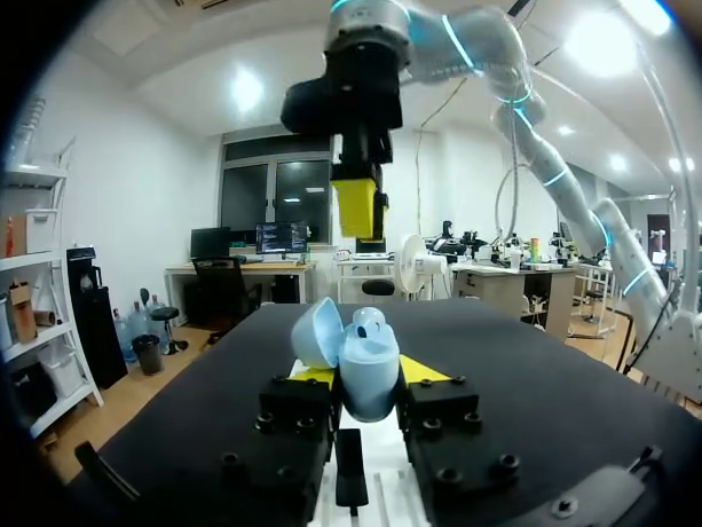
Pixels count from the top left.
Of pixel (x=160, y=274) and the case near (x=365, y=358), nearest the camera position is the case near (x=365, y=358).
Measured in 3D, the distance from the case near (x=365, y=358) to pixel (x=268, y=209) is 9.9 ft.
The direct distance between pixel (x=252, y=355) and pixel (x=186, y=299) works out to 8.5 ft.
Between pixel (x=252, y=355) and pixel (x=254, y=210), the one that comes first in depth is pixel (x=252, y=355).
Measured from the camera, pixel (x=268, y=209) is 9.3 ft away.
